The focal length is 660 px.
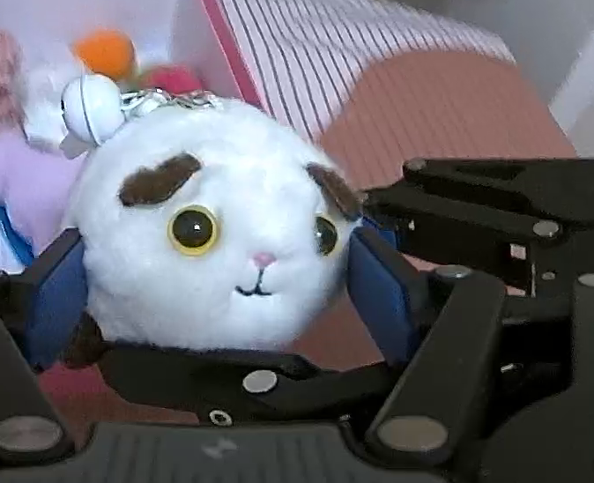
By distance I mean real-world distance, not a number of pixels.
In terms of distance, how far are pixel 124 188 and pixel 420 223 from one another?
9.7cm

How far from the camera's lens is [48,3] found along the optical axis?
0.427 meters

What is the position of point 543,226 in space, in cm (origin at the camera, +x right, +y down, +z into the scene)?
(7.0, -0.2, 18.0)

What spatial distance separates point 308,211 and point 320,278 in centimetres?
1.5

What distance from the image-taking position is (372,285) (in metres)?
0.134

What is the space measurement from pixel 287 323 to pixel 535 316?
0.058 m

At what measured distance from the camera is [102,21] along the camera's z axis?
0.457 meters

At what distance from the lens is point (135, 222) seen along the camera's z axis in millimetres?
138

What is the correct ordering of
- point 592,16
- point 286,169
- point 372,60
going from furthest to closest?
1. point 592,16
2. point 372,60
3. point 286,169

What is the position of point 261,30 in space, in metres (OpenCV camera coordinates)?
(-0.030, -0.184, 0.554)

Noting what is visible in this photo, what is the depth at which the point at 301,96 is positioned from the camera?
1.727 feet

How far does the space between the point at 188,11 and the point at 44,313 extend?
377 millimetres

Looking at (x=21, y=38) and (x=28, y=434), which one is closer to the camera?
(x=28, y=434)

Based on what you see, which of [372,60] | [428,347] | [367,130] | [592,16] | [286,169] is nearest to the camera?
[428,347]

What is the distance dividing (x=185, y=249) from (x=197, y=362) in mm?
25

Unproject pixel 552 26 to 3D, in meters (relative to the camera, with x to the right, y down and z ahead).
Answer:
(0.388, -0.300, 0.892)

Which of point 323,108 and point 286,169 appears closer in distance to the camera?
point 286,169

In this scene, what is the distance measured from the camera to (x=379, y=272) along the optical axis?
0.131 meters

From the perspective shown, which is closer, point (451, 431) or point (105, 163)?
point (451, 431)

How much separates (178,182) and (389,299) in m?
0.051

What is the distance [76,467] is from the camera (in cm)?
5.8

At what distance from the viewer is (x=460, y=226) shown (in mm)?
191

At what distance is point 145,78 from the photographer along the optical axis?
436 mm
